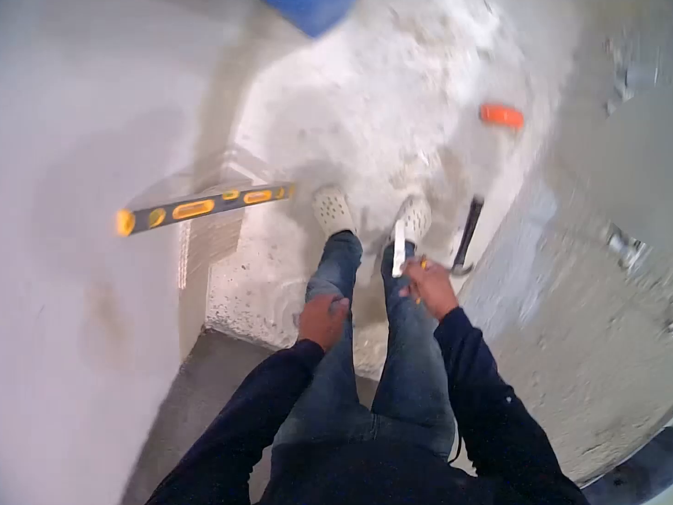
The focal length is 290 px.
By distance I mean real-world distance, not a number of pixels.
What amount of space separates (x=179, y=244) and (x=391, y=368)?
2.152 ft

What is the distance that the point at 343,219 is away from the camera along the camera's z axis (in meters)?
0.95

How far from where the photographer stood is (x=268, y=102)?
0.82 metres

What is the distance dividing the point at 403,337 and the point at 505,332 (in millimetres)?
396

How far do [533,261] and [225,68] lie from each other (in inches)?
41.09

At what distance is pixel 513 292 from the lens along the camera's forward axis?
760 mm

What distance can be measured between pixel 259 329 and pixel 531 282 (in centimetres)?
115.0

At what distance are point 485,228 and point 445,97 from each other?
48.2 centimetres

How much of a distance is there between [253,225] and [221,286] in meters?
0.35

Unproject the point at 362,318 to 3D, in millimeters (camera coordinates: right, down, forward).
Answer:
(115, 297, 1262)

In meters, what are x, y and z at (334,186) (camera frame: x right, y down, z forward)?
(-0.007, -0.214, 0.915)

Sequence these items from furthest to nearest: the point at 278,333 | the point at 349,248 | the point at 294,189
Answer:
1. the point at 278,333
2. the point at 294,189
3. the point at 349,248

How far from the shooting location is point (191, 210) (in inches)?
22.91

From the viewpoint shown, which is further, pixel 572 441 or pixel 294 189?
pixel 294 189

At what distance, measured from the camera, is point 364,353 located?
132.5 centimetres

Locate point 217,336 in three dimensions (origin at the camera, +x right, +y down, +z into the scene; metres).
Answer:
(-0.616, 0.435, 1.336)

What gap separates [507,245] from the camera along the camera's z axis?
0.86 m

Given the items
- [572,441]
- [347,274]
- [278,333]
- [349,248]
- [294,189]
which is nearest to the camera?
[572,441]

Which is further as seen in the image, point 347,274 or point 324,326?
point 347,274

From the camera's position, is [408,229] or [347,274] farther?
[408,229]

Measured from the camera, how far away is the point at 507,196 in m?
0.87

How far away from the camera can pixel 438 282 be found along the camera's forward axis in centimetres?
45.8

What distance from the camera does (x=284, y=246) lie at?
1085mm
